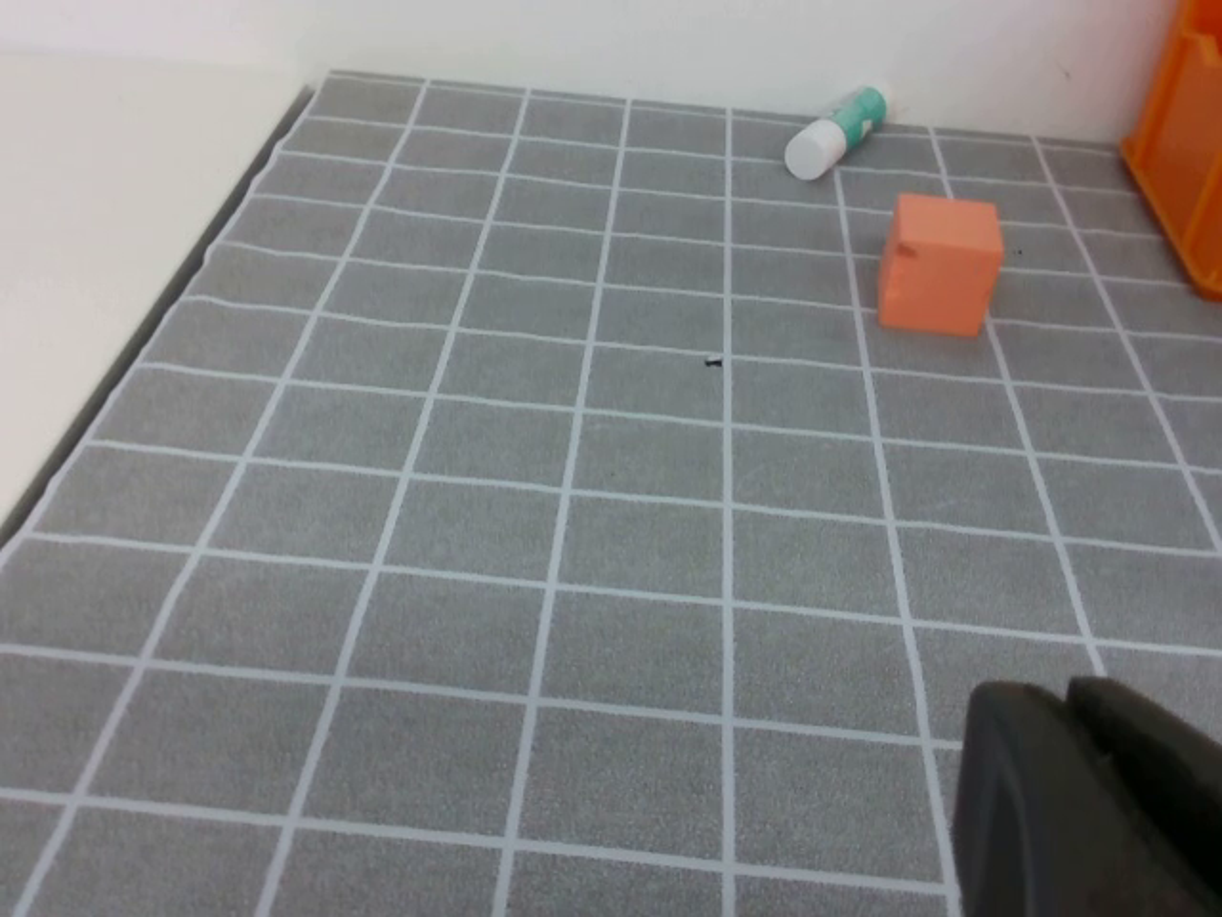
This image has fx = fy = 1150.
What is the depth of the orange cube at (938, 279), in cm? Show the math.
Real span ~ 4.8 cm
Edge pixels: (933, 330), (948, 199)
Span in pixels = sqrt((948 - 933)**2 + (330 - 199)**2) = 132 px
Depth = focal length * real span / span in pixels = 1150 * 4.8 / 132 = 41.8 cm
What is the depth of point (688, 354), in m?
0.41
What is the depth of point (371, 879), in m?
0.25
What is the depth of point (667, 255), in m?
0.46
